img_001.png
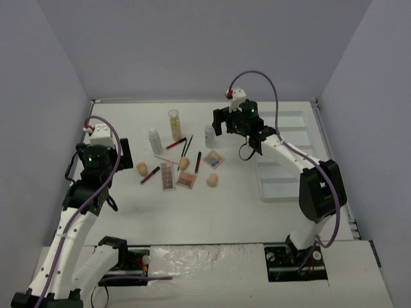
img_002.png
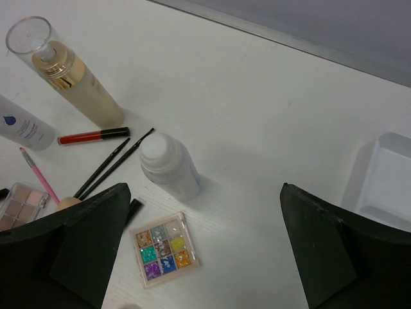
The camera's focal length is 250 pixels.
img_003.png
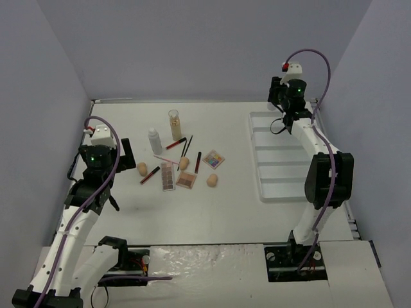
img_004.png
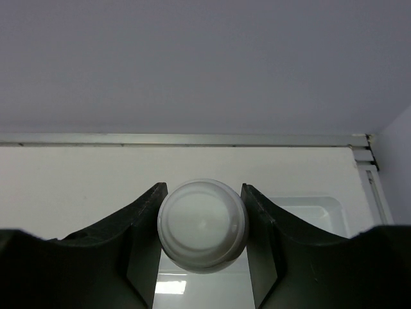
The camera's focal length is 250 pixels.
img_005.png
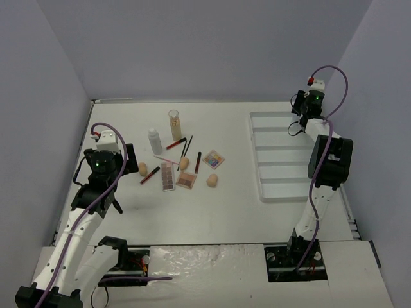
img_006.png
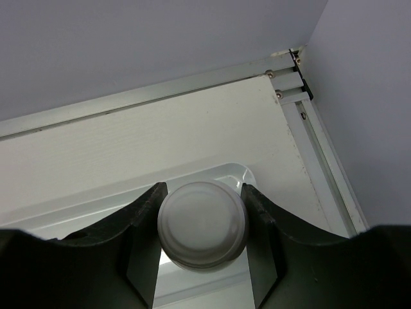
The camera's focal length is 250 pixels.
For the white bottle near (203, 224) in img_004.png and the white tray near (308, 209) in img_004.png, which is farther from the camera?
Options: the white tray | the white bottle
the white tray

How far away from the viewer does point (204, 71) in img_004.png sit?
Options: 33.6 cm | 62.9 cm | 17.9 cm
33.6 cm

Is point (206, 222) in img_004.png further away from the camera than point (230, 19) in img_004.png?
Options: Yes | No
No

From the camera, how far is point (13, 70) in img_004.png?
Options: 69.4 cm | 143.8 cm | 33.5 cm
33.5 cm

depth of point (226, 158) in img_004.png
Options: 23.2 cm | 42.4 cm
42.4 cm

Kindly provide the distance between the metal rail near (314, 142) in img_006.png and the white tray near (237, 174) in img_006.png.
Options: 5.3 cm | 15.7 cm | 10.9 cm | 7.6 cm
10.9 cm

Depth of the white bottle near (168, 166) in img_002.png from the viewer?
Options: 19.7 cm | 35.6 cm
19.7 cm

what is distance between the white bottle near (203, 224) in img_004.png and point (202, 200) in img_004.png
0.9 cm.

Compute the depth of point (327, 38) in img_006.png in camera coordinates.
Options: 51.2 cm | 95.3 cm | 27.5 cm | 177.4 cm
27.5 cm

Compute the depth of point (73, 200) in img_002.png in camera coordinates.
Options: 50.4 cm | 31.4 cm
31.4 cm

